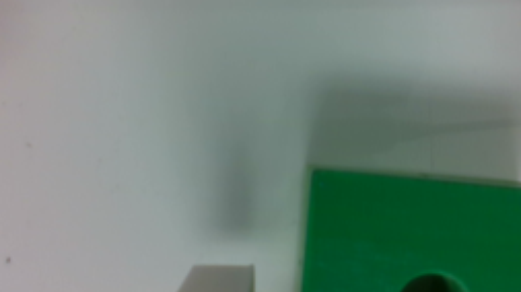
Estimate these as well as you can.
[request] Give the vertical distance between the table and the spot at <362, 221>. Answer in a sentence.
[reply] It's 1.2 in up.
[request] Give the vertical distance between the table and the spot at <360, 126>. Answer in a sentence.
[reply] Its height is 0.0 in.
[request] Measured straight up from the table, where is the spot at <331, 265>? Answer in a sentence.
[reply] It's 1.2 in up.
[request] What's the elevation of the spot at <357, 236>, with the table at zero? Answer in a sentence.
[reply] Its height is 1.2 in.
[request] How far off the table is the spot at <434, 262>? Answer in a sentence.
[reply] Its height is 1.2 in.
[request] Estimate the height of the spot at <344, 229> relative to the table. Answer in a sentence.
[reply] Its height is 1.2 in.
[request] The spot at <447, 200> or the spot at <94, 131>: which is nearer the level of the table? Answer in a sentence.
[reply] It's the spot at <94, 131>.
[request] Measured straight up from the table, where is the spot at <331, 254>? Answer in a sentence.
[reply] It's 1.2 in up.
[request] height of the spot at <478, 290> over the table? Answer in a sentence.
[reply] Its height is 1.2 in.
